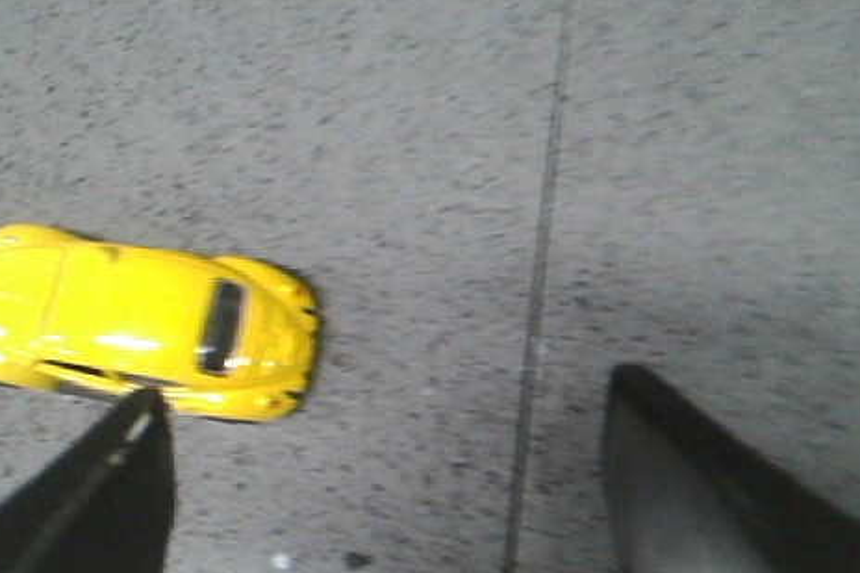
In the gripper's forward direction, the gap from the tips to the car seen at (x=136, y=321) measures twelve centimetres.
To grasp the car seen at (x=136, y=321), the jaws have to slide left.
